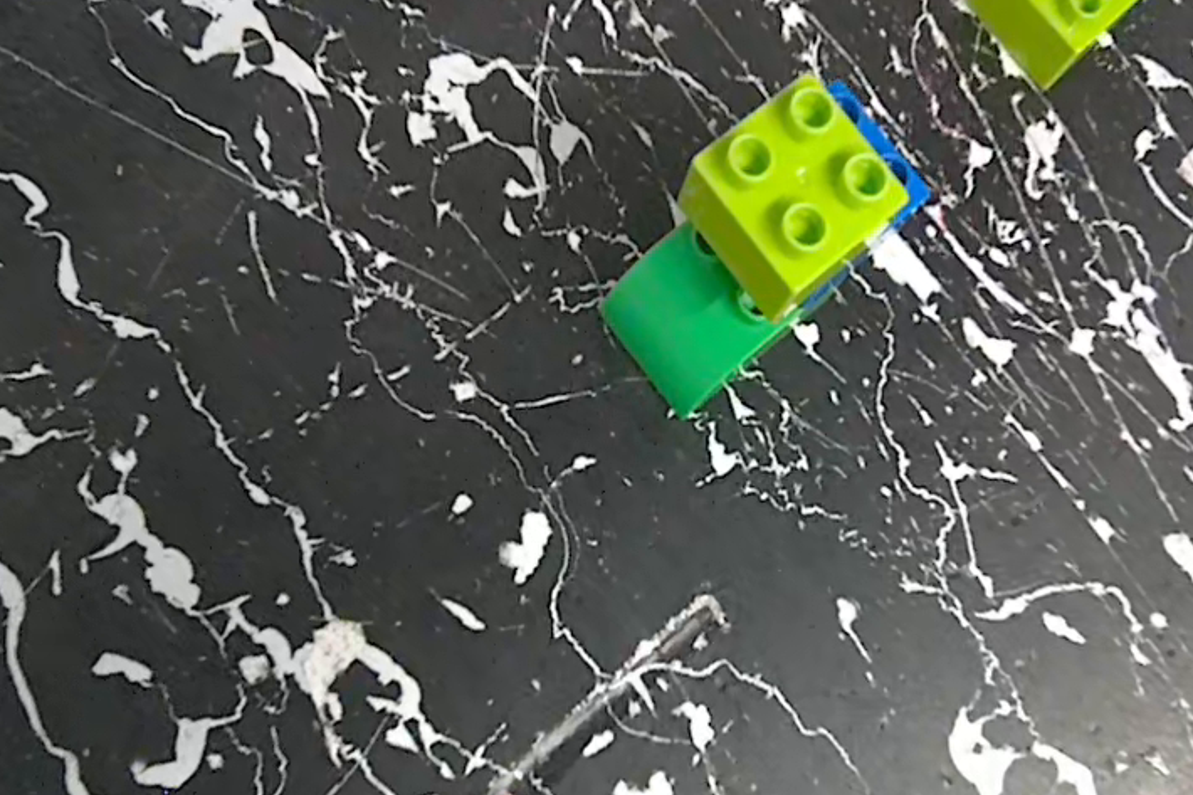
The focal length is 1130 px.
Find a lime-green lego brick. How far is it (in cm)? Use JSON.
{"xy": [790, 185], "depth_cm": 21.6}
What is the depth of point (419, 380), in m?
0.254
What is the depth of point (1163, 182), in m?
0.298
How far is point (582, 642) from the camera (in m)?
0.248
